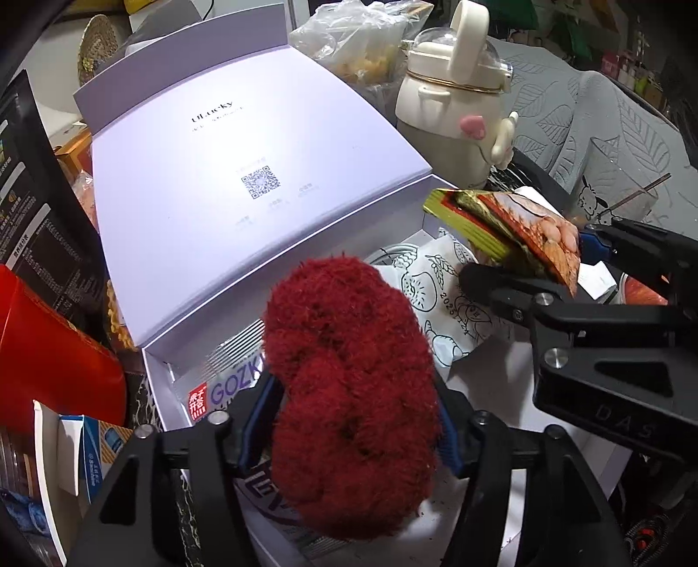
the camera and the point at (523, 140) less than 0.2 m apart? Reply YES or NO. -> NO
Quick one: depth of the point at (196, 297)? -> 0.125 m
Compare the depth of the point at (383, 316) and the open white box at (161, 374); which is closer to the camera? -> the point at (383, 316)
